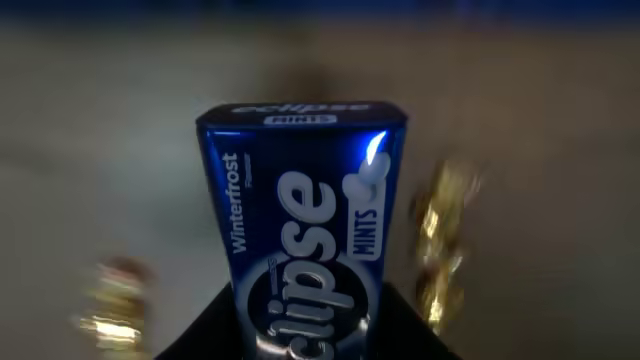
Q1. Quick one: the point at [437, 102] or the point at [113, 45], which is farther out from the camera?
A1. The point at [437, 102]

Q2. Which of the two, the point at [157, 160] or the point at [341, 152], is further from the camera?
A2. The point at [157, 160]

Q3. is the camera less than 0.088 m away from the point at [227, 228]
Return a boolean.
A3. True

